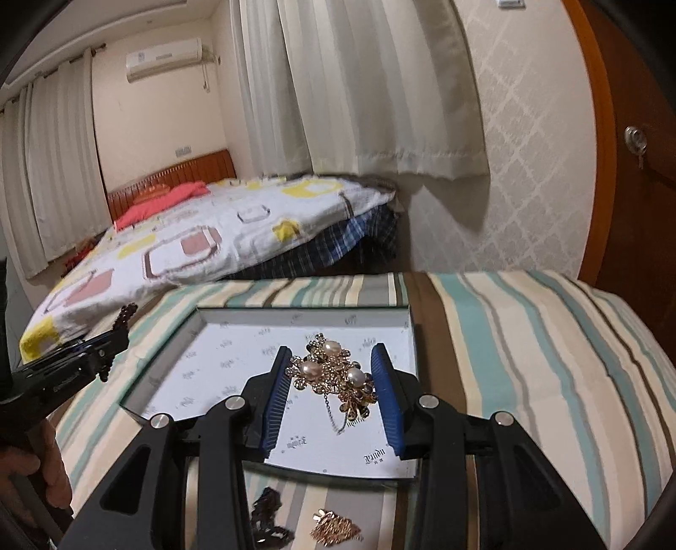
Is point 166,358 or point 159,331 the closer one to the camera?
point 166,358

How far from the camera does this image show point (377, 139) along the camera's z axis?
781 millimetres

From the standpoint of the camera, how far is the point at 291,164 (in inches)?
48.74

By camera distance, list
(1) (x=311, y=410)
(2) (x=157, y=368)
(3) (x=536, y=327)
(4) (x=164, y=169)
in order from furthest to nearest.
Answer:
(4) (x=164, y=169)
(2) (x=157, y=368)
(3) (x=536, y=327)
(1) (x=311, y=410)

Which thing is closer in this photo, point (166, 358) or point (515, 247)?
point (166, 358)

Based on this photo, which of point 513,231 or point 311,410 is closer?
point 311,410

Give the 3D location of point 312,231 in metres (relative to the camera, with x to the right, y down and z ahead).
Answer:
(-0.054, -0.183, 0.803)

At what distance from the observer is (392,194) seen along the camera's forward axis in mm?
903

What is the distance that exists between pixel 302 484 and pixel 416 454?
16.4 centimetres

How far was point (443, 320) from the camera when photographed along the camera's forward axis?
312 mm

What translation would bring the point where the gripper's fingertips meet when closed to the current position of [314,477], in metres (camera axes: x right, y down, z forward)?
(-0.013, 0.105, 0.030)

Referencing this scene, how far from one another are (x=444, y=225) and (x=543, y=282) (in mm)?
525

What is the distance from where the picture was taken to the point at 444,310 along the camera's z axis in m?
0.326

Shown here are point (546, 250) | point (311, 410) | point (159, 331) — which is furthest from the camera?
point (546, 250)

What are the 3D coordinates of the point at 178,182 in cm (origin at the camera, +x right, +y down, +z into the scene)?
(-151.3, -107.4, 210.4)

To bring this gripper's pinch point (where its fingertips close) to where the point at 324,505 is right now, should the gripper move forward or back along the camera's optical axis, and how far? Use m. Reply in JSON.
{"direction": "forward", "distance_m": 0.024}

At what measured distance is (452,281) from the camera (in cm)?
42.0

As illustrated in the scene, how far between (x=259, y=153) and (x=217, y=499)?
5.762 feet

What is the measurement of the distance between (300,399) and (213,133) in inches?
113.90

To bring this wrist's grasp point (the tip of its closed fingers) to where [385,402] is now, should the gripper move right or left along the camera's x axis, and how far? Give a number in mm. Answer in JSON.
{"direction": "right", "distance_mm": 19}

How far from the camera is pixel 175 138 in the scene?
1957mm

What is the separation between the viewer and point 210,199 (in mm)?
1478

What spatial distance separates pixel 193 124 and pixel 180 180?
633 mm

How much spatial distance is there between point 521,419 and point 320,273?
765mm

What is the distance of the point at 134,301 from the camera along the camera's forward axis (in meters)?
0.538

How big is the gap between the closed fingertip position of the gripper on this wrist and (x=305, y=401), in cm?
14.5

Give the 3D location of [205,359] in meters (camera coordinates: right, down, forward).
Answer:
(-0.171, 0.097, 0.320)
